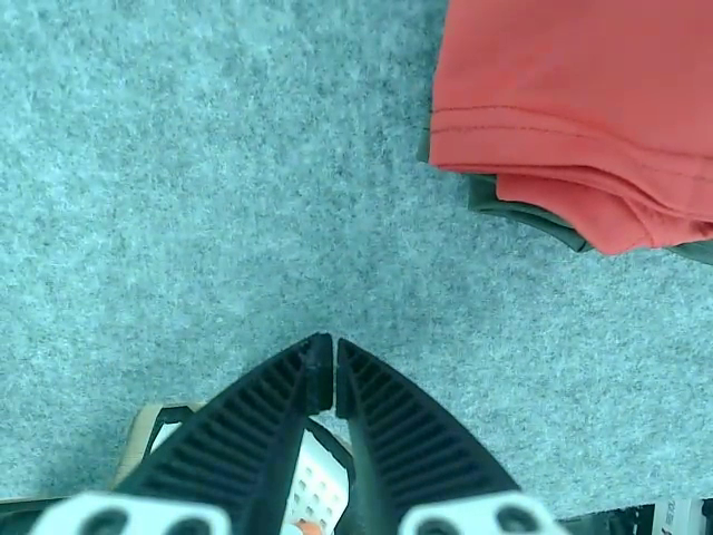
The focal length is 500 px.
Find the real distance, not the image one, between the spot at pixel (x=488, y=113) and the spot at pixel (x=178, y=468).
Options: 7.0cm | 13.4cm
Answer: 13.4cm
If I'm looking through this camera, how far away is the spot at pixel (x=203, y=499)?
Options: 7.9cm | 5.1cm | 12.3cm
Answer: 7.9cm
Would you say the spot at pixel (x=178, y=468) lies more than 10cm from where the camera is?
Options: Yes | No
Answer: No
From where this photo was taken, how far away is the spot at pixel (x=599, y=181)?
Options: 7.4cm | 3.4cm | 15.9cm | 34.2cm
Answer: 15.9cm
